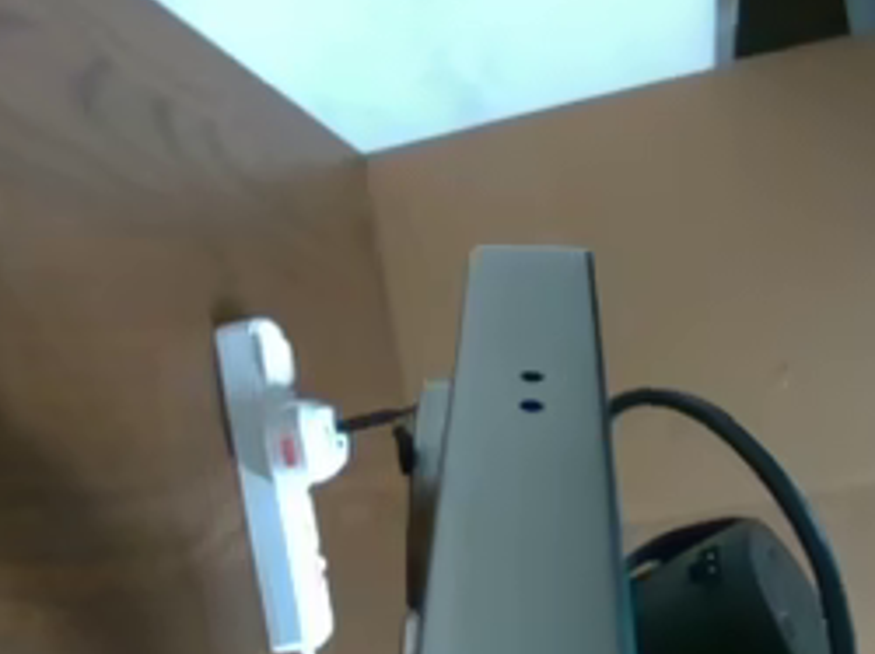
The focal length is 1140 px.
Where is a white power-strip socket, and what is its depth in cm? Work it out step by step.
Pixel: (292, 449)
Edge pixels: (266, 320), (326, 636)
Size in the image = √((326 - 266)² + (636 - 320)²) = 322 px
True size ≈ 20.5 cm
Depth = focal length · true size / size in the image = 1140 · 20.5 / 322 = 72.6 cm
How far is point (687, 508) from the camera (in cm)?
103.6
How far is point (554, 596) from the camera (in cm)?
8.8
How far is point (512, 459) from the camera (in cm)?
10.3
